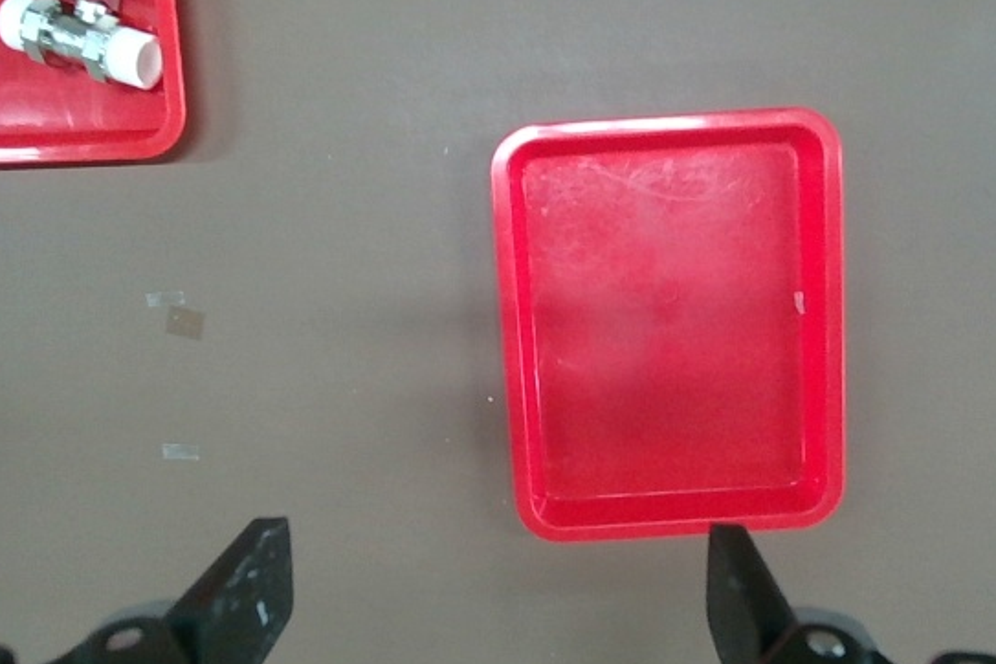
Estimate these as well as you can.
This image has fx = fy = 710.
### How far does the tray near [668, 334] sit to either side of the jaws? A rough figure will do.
right: 109 millimetres

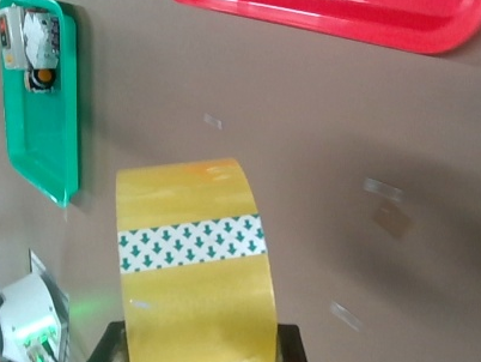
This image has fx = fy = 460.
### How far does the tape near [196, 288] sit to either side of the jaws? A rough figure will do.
left: 4 millimetres

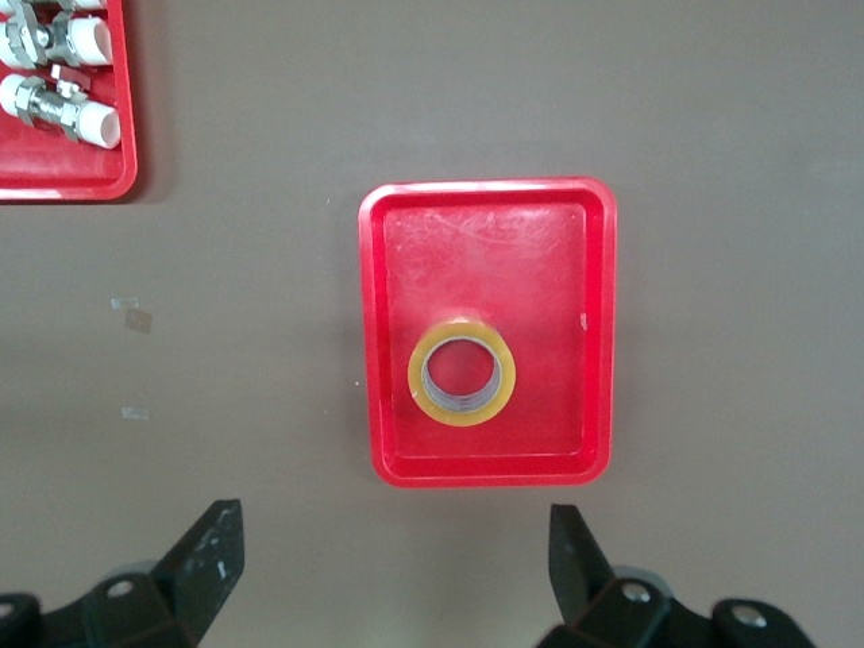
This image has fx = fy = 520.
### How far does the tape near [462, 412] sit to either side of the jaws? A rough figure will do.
right: 43 millimetres

